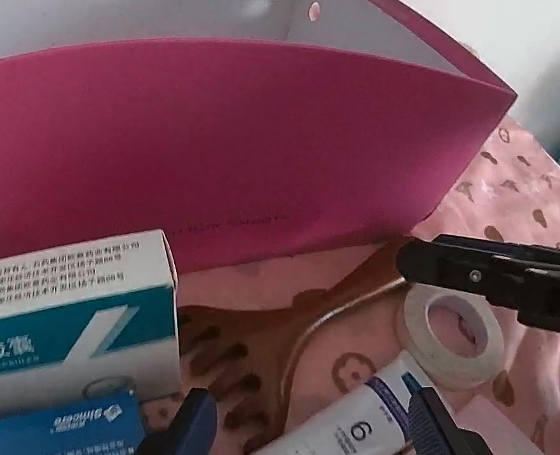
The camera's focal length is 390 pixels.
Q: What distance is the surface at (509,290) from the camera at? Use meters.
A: 0.129 meters
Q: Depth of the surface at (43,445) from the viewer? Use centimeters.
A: 8.5 centimeters
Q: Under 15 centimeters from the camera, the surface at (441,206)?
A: No
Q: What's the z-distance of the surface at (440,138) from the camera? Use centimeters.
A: 15.9 centimeters
